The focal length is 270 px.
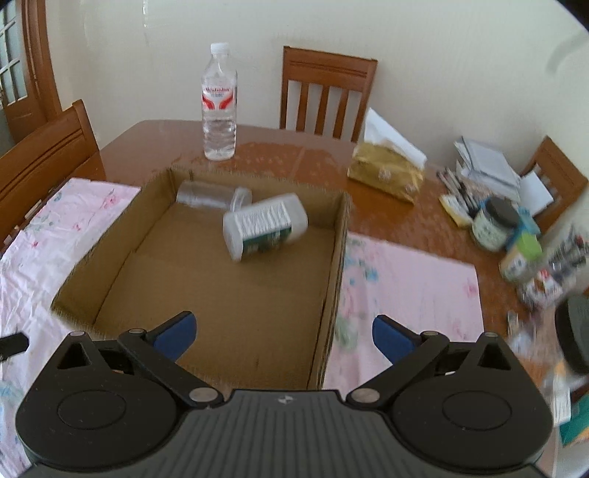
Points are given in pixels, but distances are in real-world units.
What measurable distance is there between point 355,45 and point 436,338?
1.186 metres

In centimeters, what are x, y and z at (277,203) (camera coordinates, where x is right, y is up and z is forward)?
(-1.0, 5.3, 29.0)

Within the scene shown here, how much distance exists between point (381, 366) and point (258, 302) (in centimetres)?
14.6

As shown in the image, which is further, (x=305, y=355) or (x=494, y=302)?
(x=494, y=302)

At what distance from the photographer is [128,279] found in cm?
28.2

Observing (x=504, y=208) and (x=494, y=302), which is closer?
(x=494, y=302)

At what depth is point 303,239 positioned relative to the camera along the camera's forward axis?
0.350 meters

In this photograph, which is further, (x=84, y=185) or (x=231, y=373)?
(x=84, y=185)

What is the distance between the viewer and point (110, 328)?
9.62 inches

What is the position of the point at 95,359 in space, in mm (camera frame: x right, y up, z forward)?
(-56, -32, 62)

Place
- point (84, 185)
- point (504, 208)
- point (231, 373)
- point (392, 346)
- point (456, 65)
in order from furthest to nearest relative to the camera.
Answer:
point (456, 65) → point (84, 185) → point (504, 208) → point (231, 373) → point (392, 346)

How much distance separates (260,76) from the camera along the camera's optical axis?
3.410 feet

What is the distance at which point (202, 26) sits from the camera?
2.870ft

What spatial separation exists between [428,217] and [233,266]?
1.089 feet

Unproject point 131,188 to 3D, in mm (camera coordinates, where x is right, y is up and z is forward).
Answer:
(-268, 112, 411)

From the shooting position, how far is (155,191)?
0.329 meters

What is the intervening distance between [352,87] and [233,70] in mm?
759

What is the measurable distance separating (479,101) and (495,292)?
3.449 ft

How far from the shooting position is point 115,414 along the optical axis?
0.139 feet

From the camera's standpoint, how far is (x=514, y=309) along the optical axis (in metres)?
0.305

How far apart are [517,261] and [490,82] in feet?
3.363

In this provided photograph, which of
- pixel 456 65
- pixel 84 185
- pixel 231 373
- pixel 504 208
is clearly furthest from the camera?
pixel 456 65

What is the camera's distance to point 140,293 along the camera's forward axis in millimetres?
273
